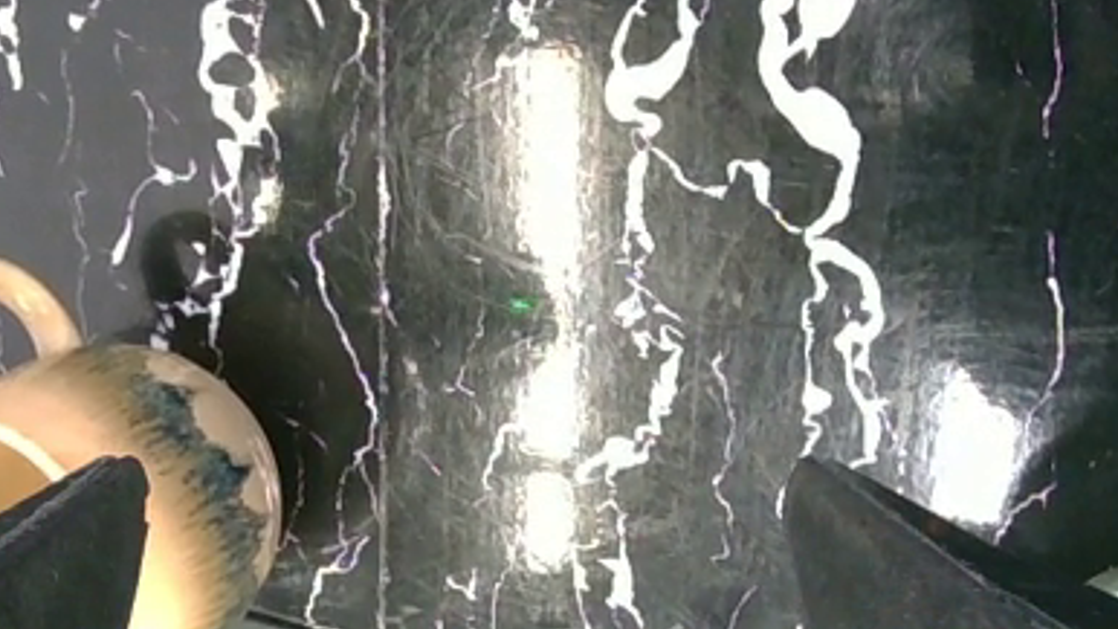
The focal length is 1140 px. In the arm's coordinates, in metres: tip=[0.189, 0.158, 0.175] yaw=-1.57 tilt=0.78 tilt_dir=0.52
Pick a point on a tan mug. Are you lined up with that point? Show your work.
Tan mug: pixel (10, 433)
Spot straight below the gripper: (750, 290)
Error right in the image: about -0.170 m
Error up in the image: about -0.035 m
Image right, in the arm's axes = (cos(yaw), sin(yaw)) = (cos(-1.57), sin(-1.57)) = (0.001, -1.000)
Image up, in the arm's axes = (-sin(yaw), cos(yaw)) = (1.000, 0.001)
Move = error right * image right + error up * image up = -0.170 * (0.001, -1.000) + (-0.035) * (1.000, 0.001) = (-0.035, 0.170) m
New position = tip + move = (0.189, 0.158) + (-0.035, 0.170) = (0.154, 0.328) m
Length of the move = sqrt((-0.035)^2 + 0.170^2) = 0.174 m
Lined up (within 0.02 m)? 0.174 >= 0.02, so no
